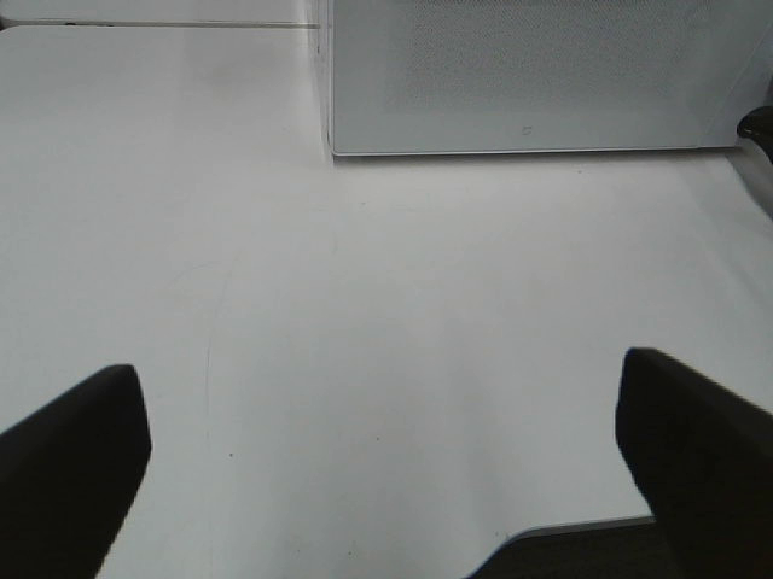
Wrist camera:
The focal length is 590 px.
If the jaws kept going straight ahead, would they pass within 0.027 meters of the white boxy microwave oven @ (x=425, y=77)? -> No
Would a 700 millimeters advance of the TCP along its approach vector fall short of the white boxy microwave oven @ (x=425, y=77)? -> No
